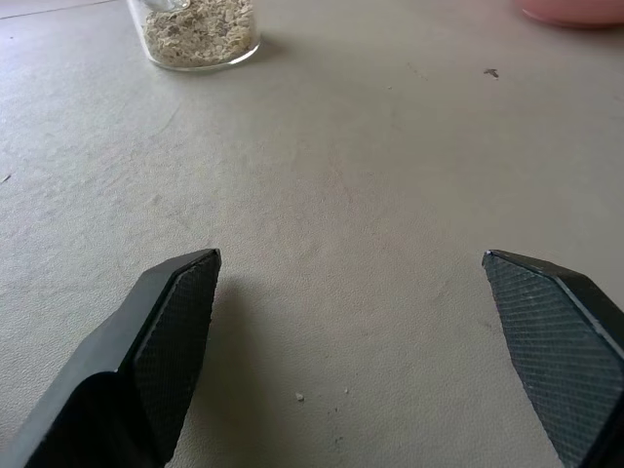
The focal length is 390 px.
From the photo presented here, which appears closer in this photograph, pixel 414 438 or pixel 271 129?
pixel 414 438

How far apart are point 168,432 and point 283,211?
0.245 ft

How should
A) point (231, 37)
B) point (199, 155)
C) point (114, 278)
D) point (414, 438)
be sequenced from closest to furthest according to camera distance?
point (414, 438) → point (114, 278) → point (199, 155) → point (231, 37)

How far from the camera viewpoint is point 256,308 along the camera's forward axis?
0.104 m

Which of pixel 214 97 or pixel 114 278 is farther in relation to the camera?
pixel 214 97

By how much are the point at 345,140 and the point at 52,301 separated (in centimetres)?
11.1

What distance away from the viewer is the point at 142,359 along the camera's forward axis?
6.2cm

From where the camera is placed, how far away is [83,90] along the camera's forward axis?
18.3cm

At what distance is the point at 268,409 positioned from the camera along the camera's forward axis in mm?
87

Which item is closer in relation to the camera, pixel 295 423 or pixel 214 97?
pixel 295 423

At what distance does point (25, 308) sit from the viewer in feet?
0.336

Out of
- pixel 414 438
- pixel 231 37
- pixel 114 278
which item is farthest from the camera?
pixel 231 37

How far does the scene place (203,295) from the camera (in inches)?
3.50

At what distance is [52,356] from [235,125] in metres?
0.107

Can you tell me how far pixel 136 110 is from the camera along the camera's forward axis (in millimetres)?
171

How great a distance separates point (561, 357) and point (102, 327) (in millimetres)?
83

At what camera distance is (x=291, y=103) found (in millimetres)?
172

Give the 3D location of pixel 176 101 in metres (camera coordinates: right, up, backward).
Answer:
(-0.061, 0.061, -0.176)

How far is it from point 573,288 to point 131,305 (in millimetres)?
82

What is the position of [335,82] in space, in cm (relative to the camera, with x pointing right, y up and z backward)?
(1.2, 7.4, -18.5)

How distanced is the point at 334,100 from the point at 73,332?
135 millimetres

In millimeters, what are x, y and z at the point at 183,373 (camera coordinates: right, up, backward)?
(-25, -27, -75)

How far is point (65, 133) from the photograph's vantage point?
0.523 feet
